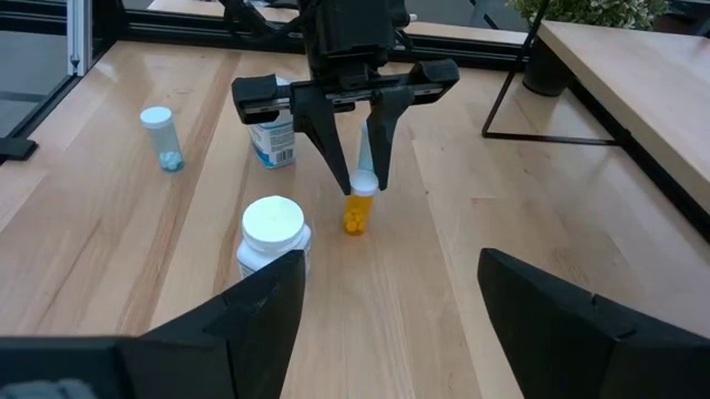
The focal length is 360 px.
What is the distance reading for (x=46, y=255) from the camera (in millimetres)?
285

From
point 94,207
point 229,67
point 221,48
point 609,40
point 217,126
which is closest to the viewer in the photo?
point 94,207

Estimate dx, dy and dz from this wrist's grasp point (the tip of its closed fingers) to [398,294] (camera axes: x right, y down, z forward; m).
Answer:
(0.024, 0.058, 0.189)

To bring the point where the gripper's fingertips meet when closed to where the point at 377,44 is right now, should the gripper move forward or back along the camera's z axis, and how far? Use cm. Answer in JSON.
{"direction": "forward", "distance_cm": 13.8}

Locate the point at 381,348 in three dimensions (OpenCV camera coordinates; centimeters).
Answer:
(1.8, 10.9, 26.5)

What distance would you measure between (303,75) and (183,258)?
330 millimetres

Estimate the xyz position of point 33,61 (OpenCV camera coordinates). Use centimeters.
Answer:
(-44.1, -19.2, 48.6)

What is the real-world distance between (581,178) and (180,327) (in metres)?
0.481

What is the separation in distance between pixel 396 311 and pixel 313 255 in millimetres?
86

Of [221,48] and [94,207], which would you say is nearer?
[94,207]

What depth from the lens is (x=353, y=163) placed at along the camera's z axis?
40.5cm

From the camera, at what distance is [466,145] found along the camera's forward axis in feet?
1.480

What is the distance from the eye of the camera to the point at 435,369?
10.20 inches

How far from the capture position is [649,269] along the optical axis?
0.347 m

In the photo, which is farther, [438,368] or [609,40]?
[609,40]

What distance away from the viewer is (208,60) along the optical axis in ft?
1.722

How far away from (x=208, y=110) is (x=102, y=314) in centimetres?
26.6

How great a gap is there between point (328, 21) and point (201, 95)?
0.283 m

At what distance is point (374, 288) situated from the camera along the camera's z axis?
299mm

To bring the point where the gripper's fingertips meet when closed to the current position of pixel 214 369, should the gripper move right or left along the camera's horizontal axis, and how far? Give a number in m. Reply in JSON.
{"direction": "left", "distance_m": 0.032}

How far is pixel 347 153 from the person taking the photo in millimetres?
417

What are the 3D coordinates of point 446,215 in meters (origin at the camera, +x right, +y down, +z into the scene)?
(0.091, 0.014, 0.366)

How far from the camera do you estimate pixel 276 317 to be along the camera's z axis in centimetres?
8.0

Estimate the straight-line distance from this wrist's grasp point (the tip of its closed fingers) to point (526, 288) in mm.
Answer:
40

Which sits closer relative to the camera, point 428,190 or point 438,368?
point 438,368

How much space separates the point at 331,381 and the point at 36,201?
307mm

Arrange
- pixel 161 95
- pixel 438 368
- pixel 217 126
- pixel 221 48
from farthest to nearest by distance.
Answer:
pixel 221 48 → pixel 161 95 → pixel 217 126 → pixel 438 368
